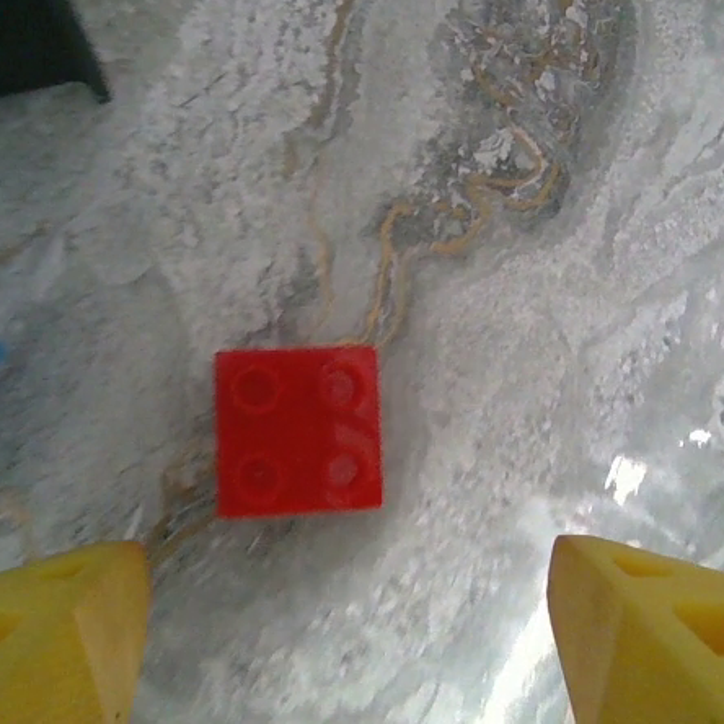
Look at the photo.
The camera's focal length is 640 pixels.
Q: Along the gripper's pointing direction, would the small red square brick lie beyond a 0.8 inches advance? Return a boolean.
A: True
